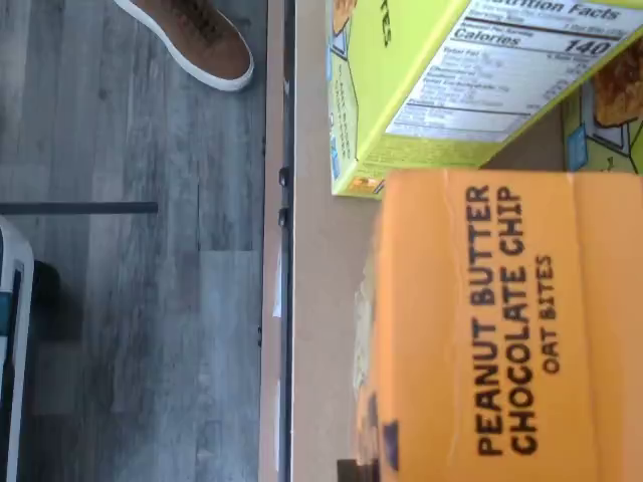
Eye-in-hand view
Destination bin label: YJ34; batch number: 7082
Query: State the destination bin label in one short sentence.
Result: The destination bin label is YJ34.
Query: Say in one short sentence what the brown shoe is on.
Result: The brown shoe is on the grey wood-look floor.
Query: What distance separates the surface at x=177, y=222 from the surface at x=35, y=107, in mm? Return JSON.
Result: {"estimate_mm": 303}
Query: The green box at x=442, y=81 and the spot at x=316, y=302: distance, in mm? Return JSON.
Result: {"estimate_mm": 118}
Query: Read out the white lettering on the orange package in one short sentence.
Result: The lettering on the orange package is dark, not white, and reads "Peanut Butter Chocolate Chip Oat Bites".
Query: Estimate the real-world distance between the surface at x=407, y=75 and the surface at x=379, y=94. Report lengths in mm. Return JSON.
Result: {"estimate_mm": 25}
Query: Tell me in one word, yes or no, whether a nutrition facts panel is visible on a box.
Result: Yes
